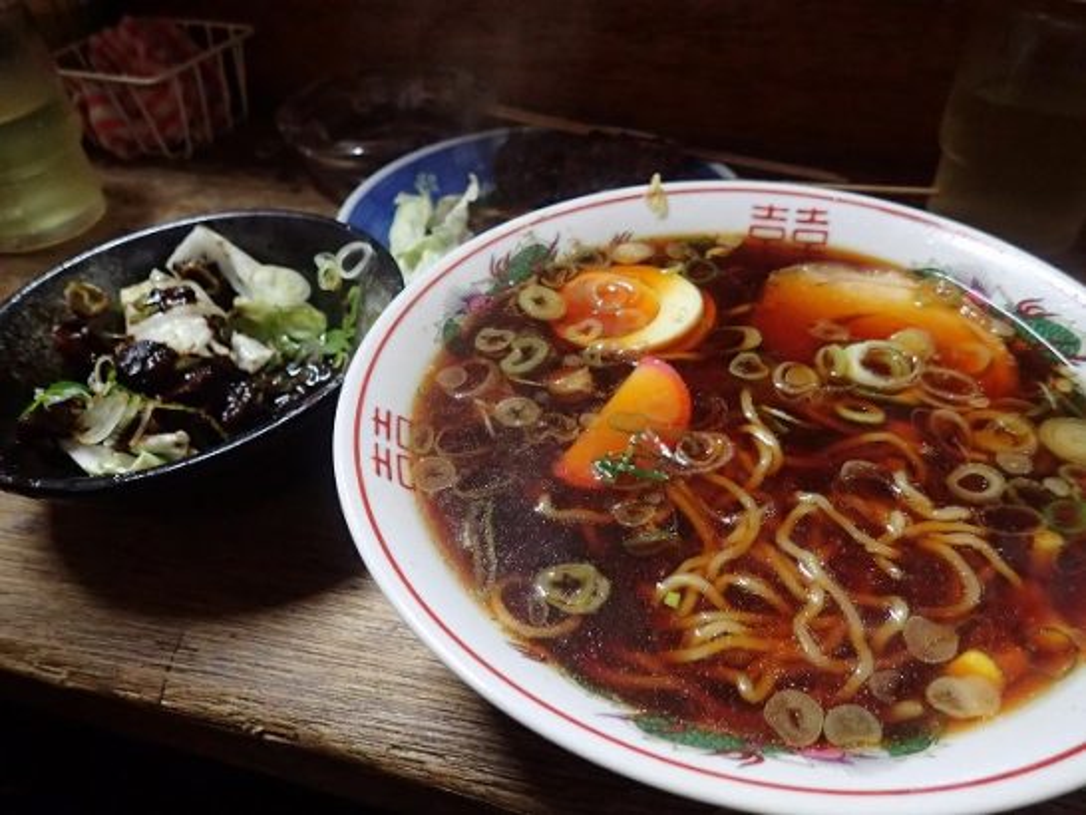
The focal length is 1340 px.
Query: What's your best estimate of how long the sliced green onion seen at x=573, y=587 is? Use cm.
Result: close to 1.6 centimetres
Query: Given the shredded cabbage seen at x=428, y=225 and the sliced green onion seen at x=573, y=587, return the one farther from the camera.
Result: the shredded cabbage
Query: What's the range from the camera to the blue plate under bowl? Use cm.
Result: Roughly 45.3 centimetres.
